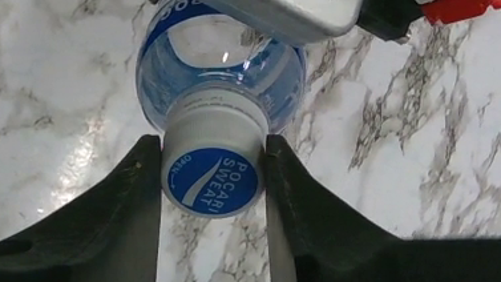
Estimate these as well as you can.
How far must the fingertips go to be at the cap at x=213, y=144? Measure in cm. About 1.8 cm straight-line.
